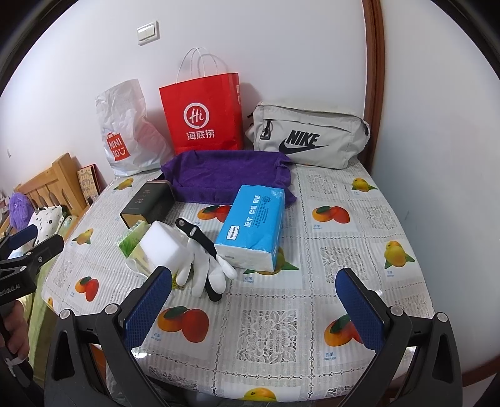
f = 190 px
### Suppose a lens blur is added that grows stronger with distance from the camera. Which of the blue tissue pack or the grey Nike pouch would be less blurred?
the blue tissue pack

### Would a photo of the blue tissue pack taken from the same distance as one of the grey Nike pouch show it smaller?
yes

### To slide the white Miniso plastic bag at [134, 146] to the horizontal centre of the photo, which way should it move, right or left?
right

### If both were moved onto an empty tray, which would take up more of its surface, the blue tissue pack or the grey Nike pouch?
the grey Nike pouch

